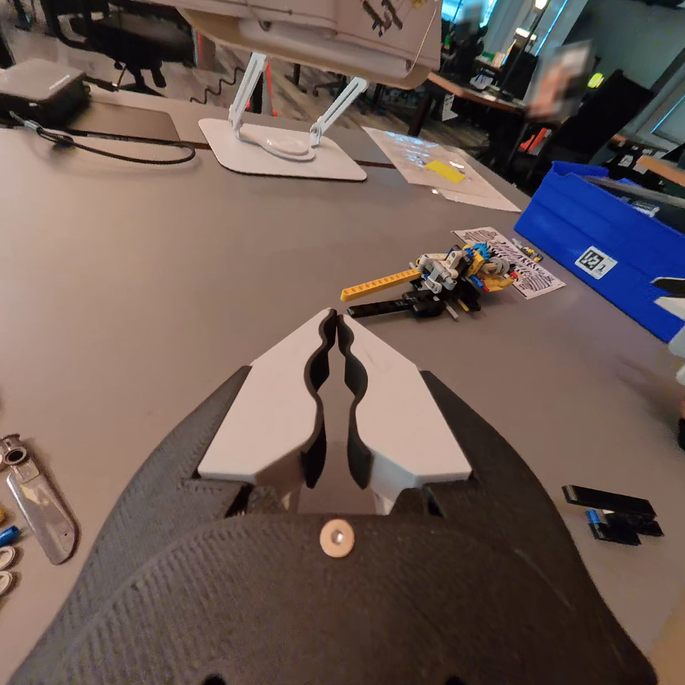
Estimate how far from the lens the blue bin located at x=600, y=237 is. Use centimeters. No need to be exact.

About 40 cm from the camera.

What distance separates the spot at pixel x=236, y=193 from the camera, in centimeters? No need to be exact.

33 cm from the camera.

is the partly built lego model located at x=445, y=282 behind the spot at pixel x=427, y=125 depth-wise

No

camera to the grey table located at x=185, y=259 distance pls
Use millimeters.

The grey table located at x=185, y=259 sits about 244 mm away.

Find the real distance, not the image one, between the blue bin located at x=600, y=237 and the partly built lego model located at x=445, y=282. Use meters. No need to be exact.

Best guess: 0.30 m.

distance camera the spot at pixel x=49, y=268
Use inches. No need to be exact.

Its depth is about 8 in.

